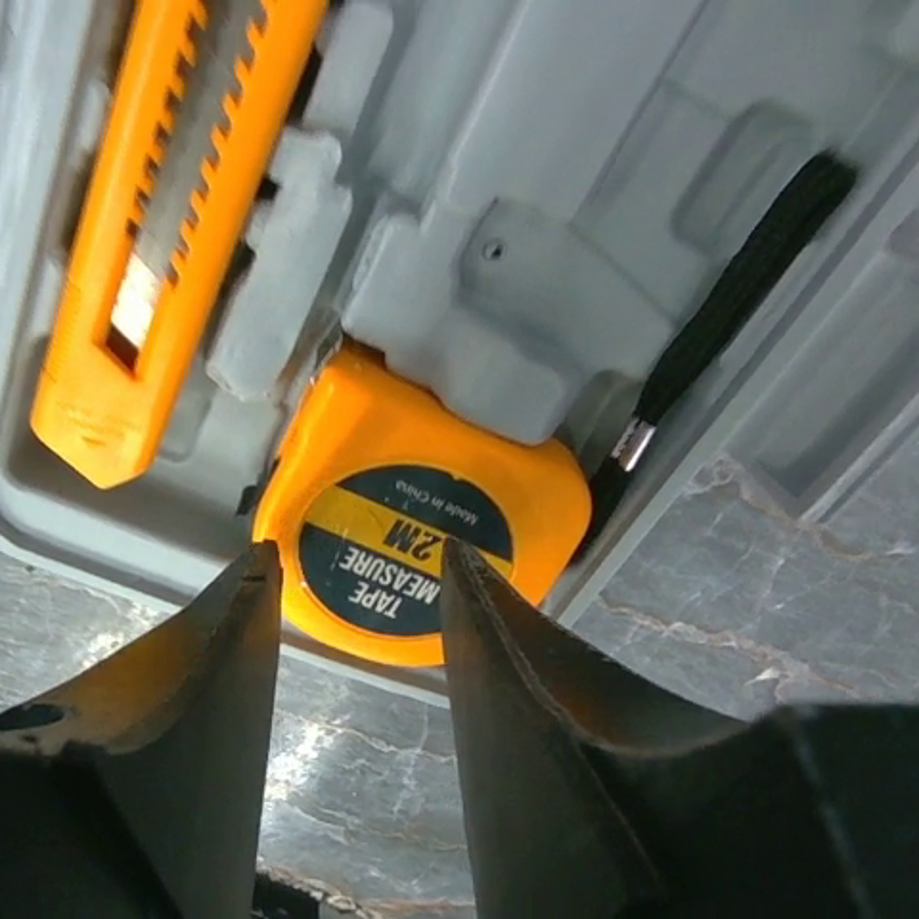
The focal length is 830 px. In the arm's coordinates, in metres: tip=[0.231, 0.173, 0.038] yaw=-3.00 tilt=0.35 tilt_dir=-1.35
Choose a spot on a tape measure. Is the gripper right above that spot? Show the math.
Tape measure: pixel (397, 479)
Going straight down, the gripper lands at: (362, 542)
Gap right in the picture ≈ 0.006 m
Gap up in the picture ≈ 0.013 m
Picture right, in the arm's axes = (cos(yaw), sin(yaw)) = (cos(-3.00), sin(-3.00)) = (-0.990, -0.141)
Picture up, in the arm's axes = (-sin(yaw), cos(yaw)) = (0.141, -0.990)
Move = gap right × picture right + gap up × picture up = 0.006 × (-0.990, -0.141) + 0.013 × (0.141, -0.990) = (-0.004, -0.014) m
Goal = tip + move = (0.231, 0.173) + (-0.004, -0.014) = (0.227, 0.159) m
Distance to move = √((-0.004)² + (-0.014)²) = 0.015 m
Lined up (within 0.02 m)? 0.015 < 0.02, so yes
